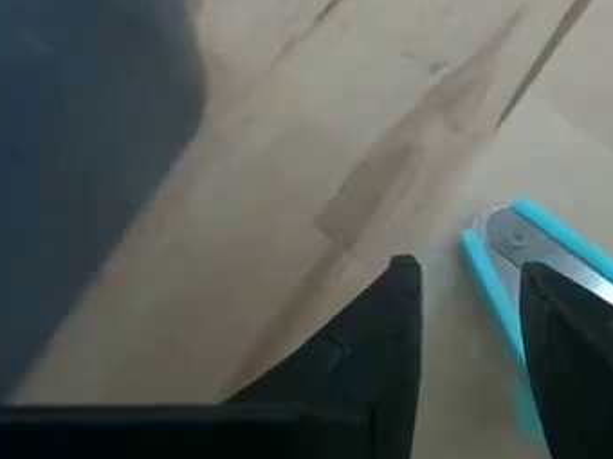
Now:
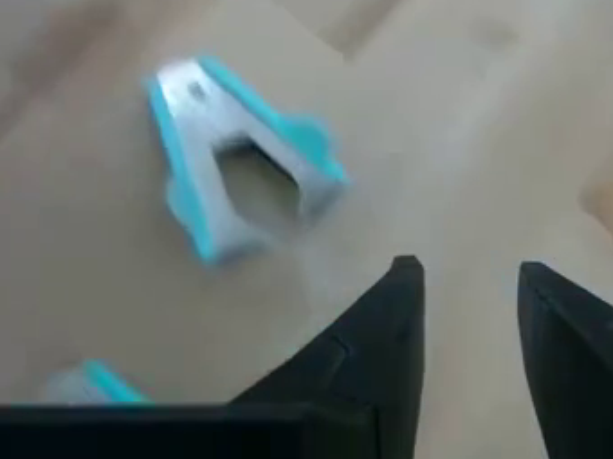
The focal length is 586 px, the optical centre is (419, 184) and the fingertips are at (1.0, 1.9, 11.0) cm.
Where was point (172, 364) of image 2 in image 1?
out of view
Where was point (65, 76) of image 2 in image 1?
[371, 226]
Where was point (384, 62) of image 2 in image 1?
out of view
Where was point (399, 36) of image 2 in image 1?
out of view
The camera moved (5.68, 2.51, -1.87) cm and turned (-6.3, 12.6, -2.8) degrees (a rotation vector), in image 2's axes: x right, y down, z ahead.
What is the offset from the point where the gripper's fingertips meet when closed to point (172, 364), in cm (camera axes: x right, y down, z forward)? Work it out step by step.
Match in image 1: out of view, so can't triangulate
Depth by eye: about 16.9 cm
Right of the camera = (x - centre x) * depth / focal length = (172 - 419) * 16.9 / 586 = -7.1 cm
Down from the camera = (y - centre y) * depth / focal length = (364 - 184) * 16.9 / 586 = 5.2 cm
From the fingertips = (right, down, depth) - fingertips = (-7.1, 5.2, 16.9) - (1.0, 1.9, 11.0) = (-8.1, 3.3, 5.9) cm
Would closing now pinch that exact spot? no
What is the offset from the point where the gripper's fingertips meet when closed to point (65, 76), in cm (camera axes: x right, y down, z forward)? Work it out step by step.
Match in image 1: (371, 226)
Lens distortion: small
With the camera's turn undone = (371, 226) rotated by (6.3, -12.6, 2.8) degrees = (236, 156)
Parallax in x = 236 - 65 = 171 px
Pixels from centre = 236 - 419 = -183 px
Depth = (focal length * move right - pixels from centre * move ahead) / parallax = (586 * 5.68 - (-183) * (-1.87)) / 171 = (3328.48 - 342.21) / 171 = 2986.27 / 171 = 17.5 cm
Right of the camera = (x - centre x) * depth / focal length = (65 - 419) * 17.5 / 586 = -10.6 cm
Down from the camera = (y - centre y) * depth / focal length = (76 - 184) * 17.5 / 586 = -3.2 cm
From the fingertips = (right, down, depth) - fingertips = (-10.6, -3.2, 17.5) - (1.0, 1.9, 11.0) = (-11.6, -5.1, 6.5) cm
Would closing now pinch that exact spot? no
